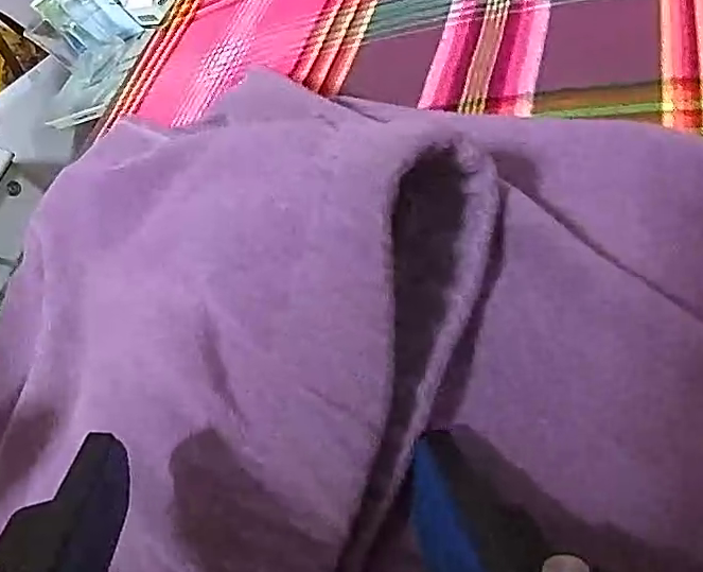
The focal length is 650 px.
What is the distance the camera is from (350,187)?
119mm

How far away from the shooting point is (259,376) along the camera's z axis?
0.12 metres

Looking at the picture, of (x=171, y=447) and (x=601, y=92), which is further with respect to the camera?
(x=601, y=92)

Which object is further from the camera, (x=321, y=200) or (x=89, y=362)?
(x=89, y=362)

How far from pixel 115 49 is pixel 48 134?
0.44 meters

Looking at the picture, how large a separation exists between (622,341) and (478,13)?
0.14m

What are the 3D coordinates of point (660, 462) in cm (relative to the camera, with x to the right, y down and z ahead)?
(5.2, 2.9, 9.7)

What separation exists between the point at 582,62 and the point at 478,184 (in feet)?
0.23

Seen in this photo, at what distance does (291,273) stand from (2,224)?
925 millimetres

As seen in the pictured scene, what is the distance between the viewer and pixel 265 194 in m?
0.14

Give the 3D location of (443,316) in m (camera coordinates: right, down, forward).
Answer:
(0.017, 0.006, 0.121)

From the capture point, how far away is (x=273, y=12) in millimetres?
286

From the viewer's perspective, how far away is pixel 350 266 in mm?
117

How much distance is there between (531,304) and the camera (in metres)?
0.12

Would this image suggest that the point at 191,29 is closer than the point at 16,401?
No

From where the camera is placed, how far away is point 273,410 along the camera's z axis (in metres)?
0.12

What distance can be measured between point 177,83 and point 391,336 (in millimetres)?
239

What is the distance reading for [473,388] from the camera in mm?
120

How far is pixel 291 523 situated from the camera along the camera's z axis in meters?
0.11

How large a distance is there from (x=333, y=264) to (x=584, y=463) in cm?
5.8

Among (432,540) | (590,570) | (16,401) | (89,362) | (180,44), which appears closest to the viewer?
(590,570)

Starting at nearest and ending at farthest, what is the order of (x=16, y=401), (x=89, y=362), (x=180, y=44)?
(x=89, y=362)
(x=16, y=401)
(x=180, y=44)

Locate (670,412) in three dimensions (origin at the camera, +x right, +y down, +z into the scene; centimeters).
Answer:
(5.4, 2.1, 9.9)
